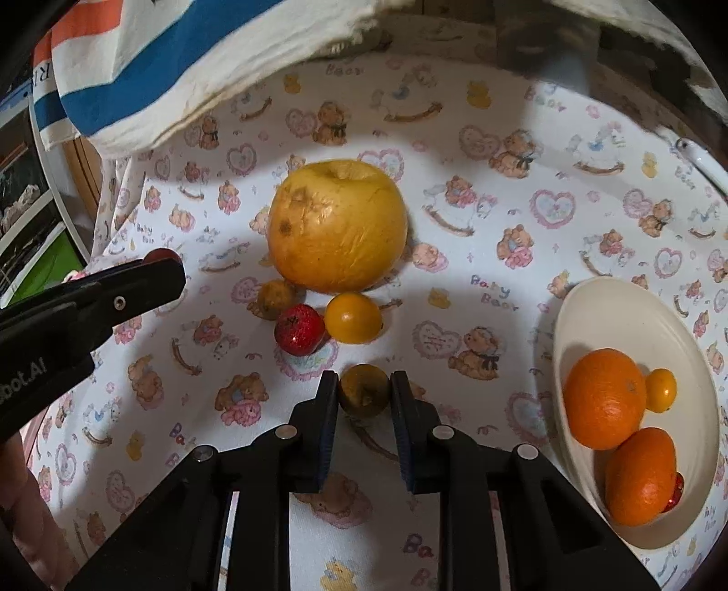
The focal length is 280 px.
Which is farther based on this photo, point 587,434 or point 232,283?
point 232,283

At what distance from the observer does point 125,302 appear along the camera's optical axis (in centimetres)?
7.2

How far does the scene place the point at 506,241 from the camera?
0.188m

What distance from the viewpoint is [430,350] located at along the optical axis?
15.1 centimetres

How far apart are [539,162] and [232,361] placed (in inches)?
9.12

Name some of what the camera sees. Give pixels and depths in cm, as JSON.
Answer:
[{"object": "small brown fruit", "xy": [275, 298], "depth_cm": 15.7}, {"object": "red berry-like fruit", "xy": [300, 329], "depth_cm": 13.9}, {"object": "small brownish-yellow fruit", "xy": [364, 390], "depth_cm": 11.5}, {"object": "cream bowl", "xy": [591, 304], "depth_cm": 14.4}, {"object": "small yellow fruit", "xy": [352, 317], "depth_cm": 14.1}, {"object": "big yellow fruit", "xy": [336, 227], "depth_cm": 13.4}]

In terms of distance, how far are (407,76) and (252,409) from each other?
21.6 cm

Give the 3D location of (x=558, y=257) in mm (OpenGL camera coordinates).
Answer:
(151, 38, -177)

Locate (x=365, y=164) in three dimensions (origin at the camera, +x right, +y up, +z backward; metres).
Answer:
(0.001, 0.090, -0.161)

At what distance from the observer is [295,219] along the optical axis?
0.136 m

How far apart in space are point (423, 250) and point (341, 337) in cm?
10.1

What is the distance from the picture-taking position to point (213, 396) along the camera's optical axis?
5.25 inches

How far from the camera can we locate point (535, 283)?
182 mm

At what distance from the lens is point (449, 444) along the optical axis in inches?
2.85

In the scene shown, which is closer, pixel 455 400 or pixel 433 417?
pixel 433 417

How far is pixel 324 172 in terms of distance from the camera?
146 millimetres

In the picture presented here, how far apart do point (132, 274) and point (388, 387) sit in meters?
0.115

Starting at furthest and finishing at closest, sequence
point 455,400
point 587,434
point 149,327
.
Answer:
point 149,327 > point 455,400 > point 587,434
